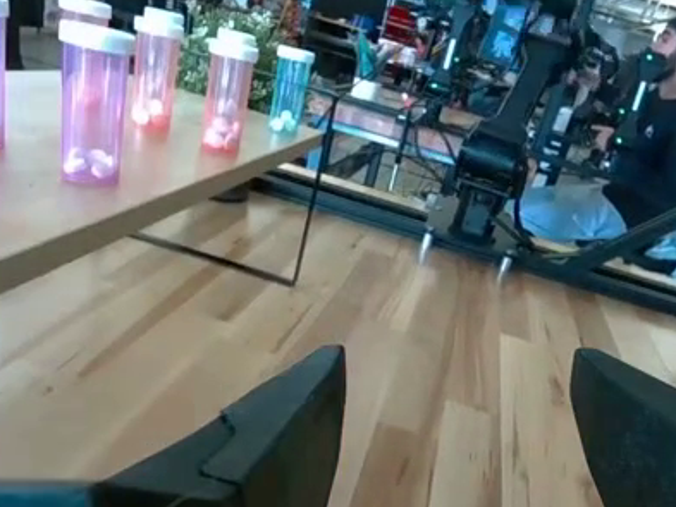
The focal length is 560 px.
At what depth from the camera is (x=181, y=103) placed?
0.444 meters

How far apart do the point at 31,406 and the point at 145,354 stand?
76 mm

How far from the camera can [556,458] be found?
0.369 metres

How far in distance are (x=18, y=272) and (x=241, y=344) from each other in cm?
24.8

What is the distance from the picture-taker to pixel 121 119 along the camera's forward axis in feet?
0.825

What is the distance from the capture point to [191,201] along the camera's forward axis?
28.4cm

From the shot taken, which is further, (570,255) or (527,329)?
(570,255)

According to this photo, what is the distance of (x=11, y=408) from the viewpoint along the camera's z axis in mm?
330

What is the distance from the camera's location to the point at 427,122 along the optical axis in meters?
1.712

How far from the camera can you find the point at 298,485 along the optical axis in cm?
7.6

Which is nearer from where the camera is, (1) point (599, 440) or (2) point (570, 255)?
(1) point (599, 440)

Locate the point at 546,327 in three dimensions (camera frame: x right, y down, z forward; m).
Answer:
(0.220, 0.078, 0.563)

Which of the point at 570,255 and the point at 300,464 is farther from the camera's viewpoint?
the point at 570,255

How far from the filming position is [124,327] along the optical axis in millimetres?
421

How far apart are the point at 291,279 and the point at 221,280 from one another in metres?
0.067

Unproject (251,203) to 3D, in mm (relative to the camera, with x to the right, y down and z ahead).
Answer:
(-104, -62, 724)

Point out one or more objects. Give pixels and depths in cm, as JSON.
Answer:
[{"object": "person", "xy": [673, 128], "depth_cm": 180.1}]

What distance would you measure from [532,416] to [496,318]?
0.521ft
